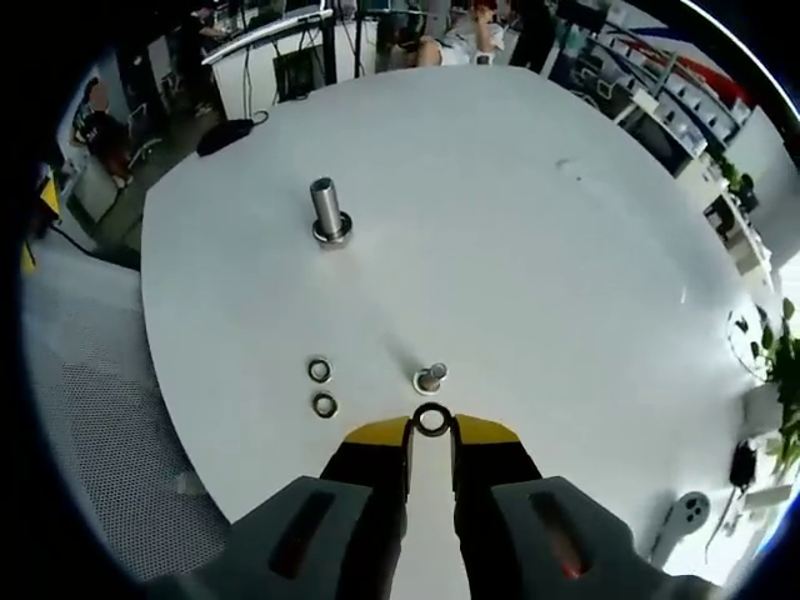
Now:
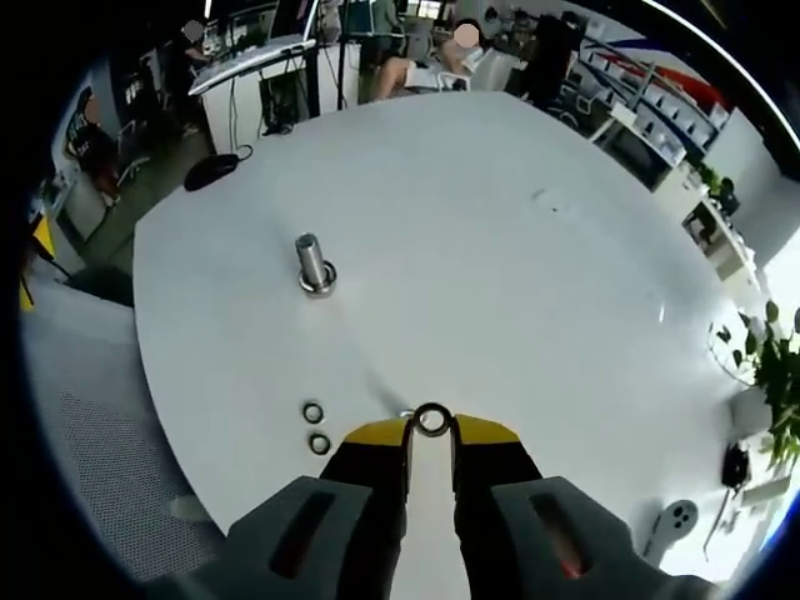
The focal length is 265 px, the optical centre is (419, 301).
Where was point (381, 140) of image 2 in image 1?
[402, 104]
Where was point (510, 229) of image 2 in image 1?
[534, 193]
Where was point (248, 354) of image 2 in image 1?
[254, 309]
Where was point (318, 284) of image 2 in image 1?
[332, 234]
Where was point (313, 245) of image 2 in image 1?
[328, 189]
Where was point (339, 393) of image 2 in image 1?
[349, 350]
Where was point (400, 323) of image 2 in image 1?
[419, 278]
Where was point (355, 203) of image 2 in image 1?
[374, 160]
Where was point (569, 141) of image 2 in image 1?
[592, 119]
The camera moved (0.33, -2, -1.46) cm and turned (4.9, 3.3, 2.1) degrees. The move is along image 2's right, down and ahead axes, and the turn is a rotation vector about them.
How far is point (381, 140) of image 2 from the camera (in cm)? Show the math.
In image 1: (402, 104)
Lens distortion: too large to triangulate
Depth: about 39.6 cm
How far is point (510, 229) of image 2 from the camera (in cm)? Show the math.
In image 1: (534, 193)
Lens distortion: too large to triangulate
Depth: about 32.3 cm
